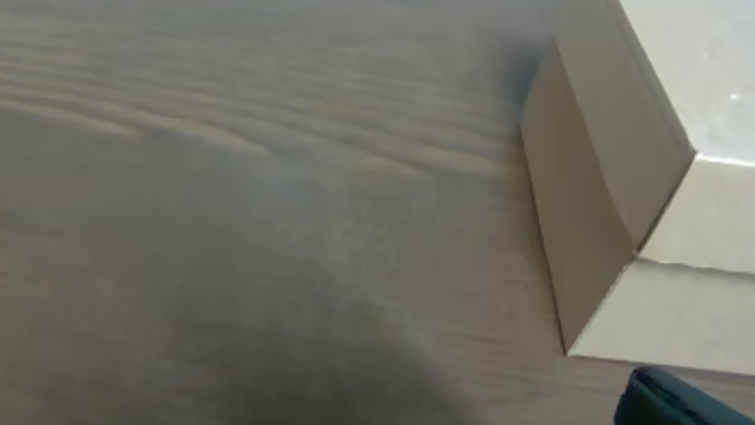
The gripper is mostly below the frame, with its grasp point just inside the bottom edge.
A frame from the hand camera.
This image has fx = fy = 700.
<question>What's the approach distance from the fingertips to the box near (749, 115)?</question>
<answer>Approx. 11.4 cm.</answer>
<question>left/right distance from the fingertips to the box</question>
<answer>It's 13.3 cm right.</answer>
